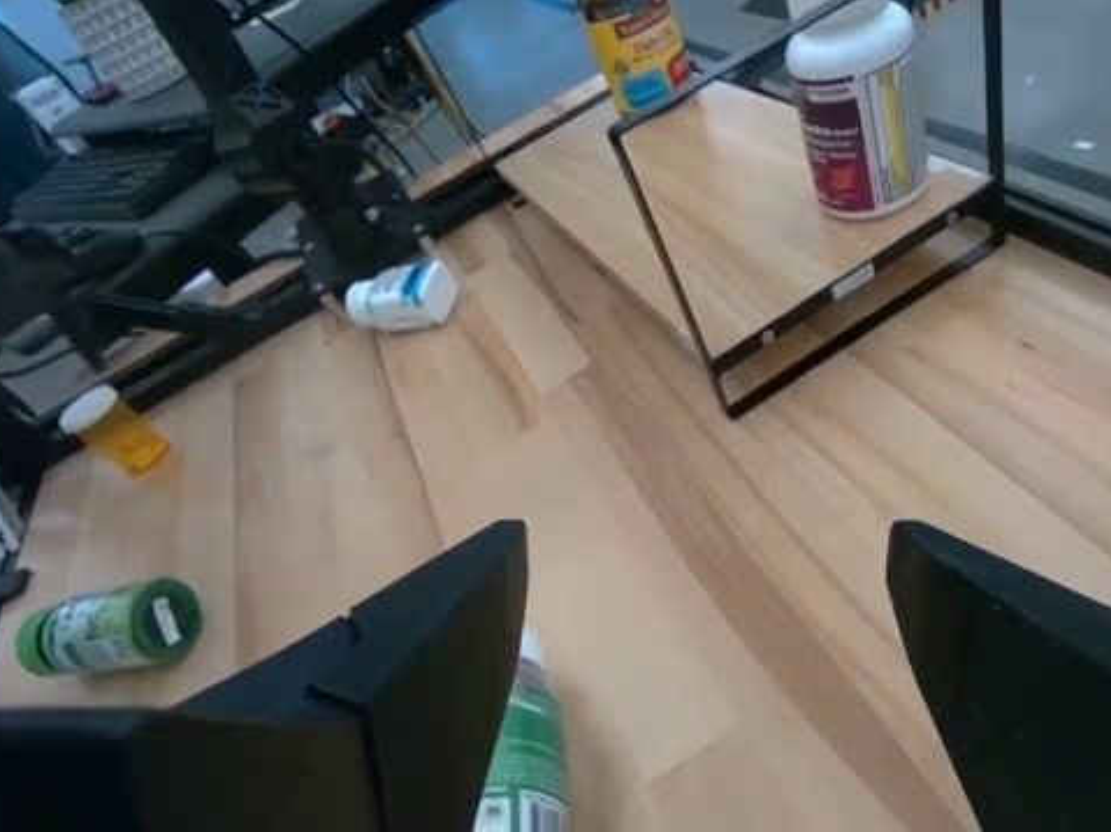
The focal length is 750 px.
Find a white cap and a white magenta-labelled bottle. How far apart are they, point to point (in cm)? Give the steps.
White cap: pixel (91, 404), depth ≈ 59.7 cm
White magenta-labelled bottle: pixel (854, 54), depth ≈ 36.9 cm
Difference across the image ≈ 57.3 cm
Depth difference = 59.7 - 36.9 = 22.8 cm
Total distance = sqrt(difference across the image^2 + depth difference^2) = sqrt(57.3^2 + 22.8^2) = 61.7 cm
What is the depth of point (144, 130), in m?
1.043
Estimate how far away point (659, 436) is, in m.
0.441
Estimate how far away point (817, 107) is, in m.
0.394
